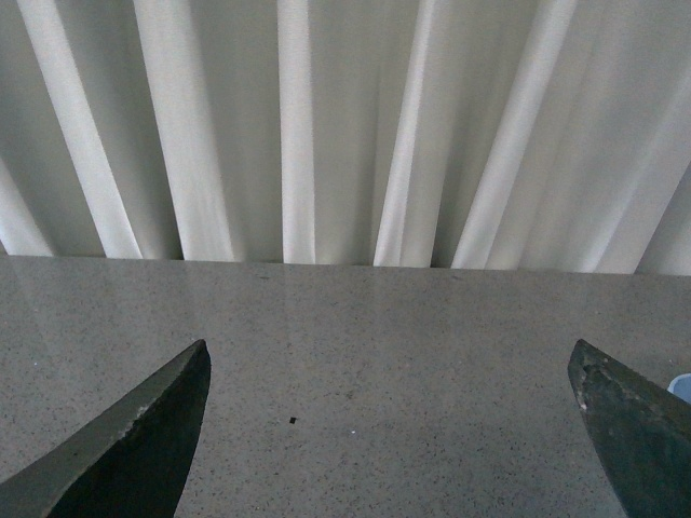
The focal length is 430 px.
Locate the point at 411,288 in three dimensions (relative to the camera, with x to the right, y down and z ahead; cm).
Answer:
(9.4, 3.3, 60.7)

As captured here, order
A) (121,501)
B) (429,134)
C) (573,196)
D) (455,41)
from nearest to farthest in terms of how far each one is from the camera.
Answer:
(121,501), (455,41), (429,134), (573,196)

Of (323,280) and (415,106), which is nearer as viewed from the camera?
(415,106)

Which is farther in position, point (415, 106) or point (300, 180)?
point (300, 180)

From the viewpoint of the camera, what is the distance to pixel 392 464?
14.77 inches

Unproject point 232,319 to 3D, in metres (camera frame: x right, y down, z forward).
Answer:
(-0.140, 0.068, 0.539)

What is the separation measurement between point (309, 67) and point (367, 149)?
134 millimetres

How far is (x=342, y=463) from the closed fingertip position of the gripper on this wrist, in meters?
0.31

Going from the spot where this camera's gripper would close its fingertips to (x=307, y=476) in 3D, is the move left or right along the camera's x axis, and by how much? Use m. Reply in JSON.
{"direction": "left", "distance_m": 0.041}

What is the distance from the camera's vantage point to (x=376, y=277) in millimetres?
627

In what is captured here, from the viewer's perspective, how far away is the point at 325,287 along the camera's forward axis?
60.5 cm

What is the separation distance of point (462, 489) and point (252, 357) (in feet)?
0.83

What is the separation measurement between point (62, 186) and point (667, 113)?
2.642 ft

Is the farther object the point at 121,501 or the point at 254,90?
the point at 254,90

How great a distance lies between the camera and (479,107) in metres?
0.54

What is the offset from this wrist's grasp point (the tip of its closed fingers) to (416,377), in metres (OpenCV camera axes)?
(0.068, 0.099, 0.362)

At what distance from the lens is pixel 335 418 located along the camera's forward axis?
41.6 cm

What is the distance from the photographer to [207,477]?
362 mm

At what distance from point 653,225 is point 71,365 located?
30.21 inches

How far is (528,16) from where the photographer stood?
46.9 cm

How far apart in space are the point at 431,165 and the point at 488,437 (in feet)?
1.07

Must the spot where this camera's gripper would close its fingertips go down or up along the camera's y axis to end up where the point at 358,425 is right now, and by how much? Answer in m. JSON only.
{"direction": "down", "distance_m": 0.131}

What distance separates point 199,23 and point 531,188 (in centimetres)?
45.1

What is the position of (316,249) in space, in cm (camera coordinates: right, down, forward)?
(-4.1, -2.3, 63.1)

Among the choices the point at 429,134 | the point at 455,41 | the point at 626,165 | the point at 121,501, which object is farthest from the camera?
the point at 626,165

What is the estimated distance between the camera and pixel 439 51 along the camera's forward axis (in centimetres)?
46.1

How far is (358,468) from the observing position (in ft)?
1.22
